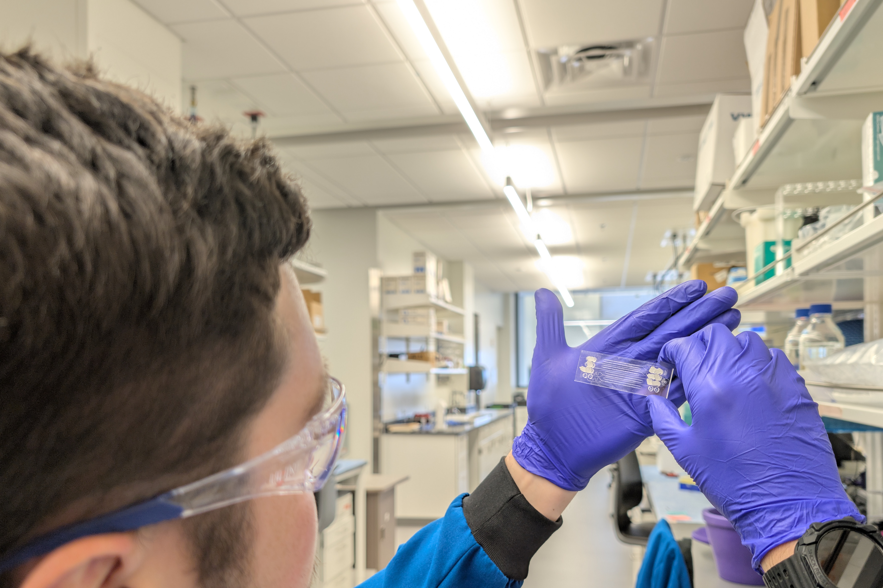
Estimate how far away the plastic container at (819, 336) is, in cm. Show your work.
Edge pixels: (830, 304), (801, 368)
Physical size: about 17.9 cm
Size in the image = sqrt((830 - 801)^2 + (368 - 304)^2) = 70 px
Focal length: about 710 px
Depth = focal length * physical size / size in the image = 710 * 17.9 / 70 = 181.6 cm
